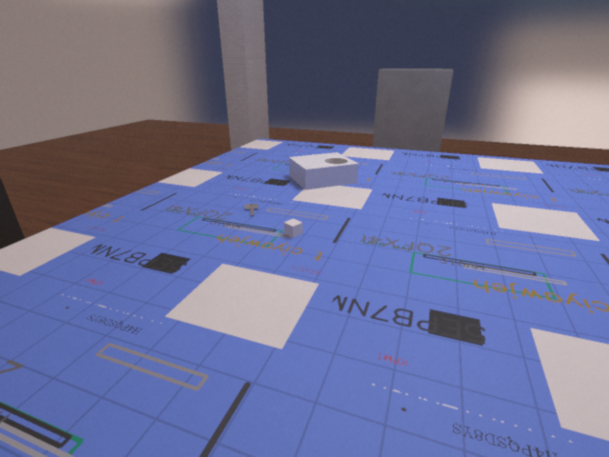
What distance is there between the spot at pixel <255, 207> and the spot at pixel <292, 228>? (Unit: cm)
12.4

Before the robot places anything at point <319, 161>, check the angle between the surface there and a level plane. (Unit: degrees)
0

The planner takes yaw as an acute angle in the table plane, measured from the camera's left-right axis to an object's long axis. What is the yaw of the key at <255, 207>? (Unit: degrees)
80

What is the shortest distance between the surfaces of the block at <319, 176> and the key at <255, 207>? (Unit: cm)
11.3

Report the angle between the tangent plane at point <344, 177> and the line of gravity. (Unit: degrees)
0

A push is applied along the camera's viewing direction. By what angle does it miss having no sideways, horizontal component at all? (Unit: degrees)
64

